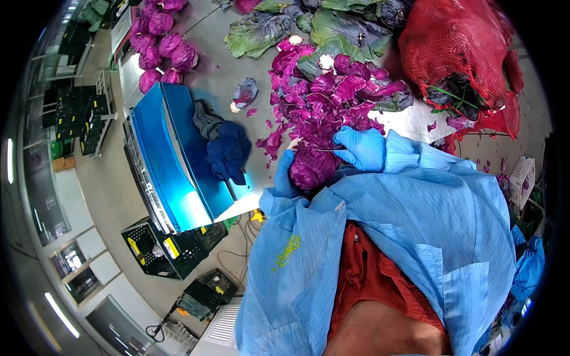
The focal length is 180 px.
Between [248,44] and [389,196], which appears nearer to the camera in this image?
[389,196]

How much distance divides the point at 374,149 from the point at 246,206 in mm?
478

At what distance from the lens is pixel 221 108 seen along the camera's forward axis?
1.856ft

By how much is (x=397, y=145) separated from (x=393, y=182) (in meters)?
0.088

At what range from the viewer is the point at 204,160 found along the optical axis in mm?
557

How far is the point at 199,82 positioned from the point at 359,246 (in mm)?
696

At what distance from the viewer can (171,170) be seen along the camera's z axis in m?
0.498

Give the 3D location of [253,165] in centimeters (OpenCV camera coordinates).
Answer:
(-8.7, -4.7, 61.5)

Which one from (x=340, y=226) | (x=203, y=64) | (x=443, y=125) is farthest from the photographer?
(x=203, y=64)

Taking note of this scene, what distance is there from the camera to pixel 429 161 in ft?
0.812

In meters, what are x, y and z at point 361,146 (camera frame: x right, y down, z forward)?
(0.141, -0.057, 0.286)

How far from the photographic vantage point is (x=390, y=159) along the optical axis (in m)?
0.266

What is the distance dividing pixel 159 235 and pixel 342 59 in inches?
40.00

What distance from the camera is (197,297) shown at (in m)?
1.424

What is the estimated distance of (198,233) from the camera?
1006 mm

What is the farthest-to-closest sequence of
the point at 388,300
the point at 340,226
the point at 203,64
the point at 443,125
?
the point at 203,64 → the point at 443,125 → the point at 340,226 → the point at 388,300

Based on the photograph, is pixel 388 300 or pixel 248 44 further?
pixel 248 44

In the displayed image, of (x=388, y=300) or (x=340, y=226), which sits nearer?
(x=388, y=300)

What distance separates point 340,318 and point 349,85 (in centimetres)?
49.6

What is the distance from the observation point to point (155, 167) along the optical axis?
0.503m

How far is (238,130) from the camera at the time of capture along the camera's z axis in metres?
0.543

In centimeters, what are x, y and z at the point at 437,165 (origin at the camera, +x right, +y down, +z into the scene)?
(29.1, -2.5, 23.9)

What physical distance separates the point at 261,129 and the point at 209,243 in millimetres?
862
